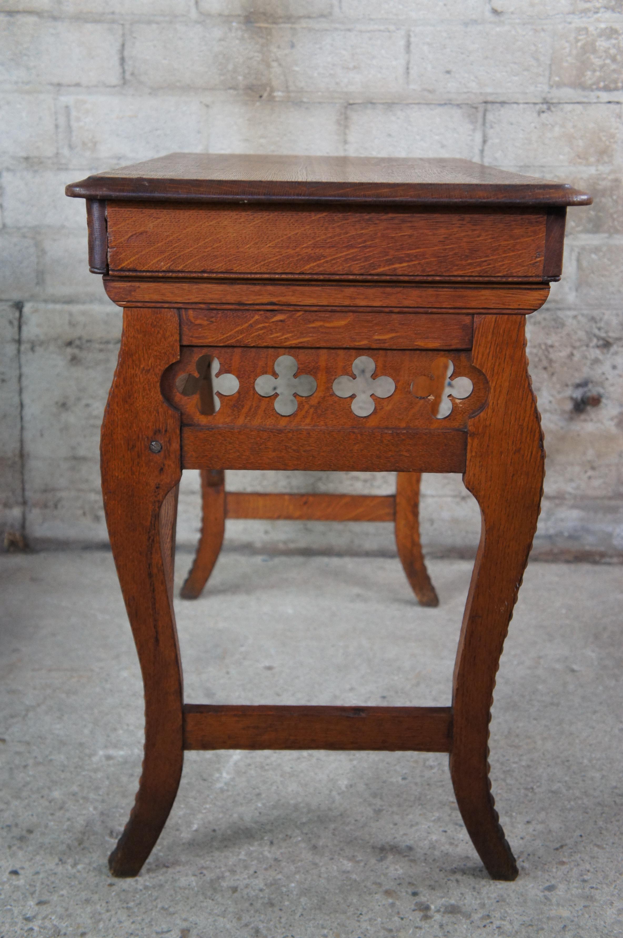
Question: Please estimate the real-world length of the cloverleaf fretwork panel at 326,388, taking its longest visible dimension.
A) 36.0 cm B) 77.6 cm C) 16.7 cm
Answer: A

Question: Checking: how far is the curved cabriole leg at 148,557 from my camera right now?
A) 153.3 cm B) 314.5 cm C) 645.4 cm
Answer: A

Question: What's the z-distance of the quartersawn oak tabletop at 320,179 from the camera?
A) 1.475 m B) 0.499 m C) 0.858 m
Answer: A

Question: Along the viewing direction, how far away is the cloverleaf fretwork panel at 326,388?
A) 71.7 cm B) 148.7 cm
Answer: B

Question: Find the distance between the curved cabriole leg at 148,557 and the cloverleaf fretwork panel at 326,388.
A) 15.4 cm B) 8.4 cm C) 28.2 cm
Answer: C

